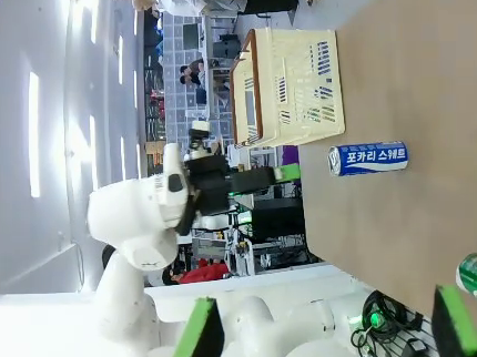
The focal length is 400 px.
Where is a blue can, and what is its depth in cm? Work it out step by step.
Pixel: (368, 159)
Edge pixels: (329, 162), (408, 155)
Span in pixels = √((408 − 329)² + (162 − 155)²) = 79 px
Physical span ≈ 14.0 cm
Distance = focal length × physical span ÷ span in pixels = 400 × 14.0 ÷ 79 = 70.9 cm
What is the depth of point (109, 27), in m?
5.295
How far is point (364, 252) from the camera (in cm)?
87.0
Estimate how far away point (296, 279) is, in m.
2.061
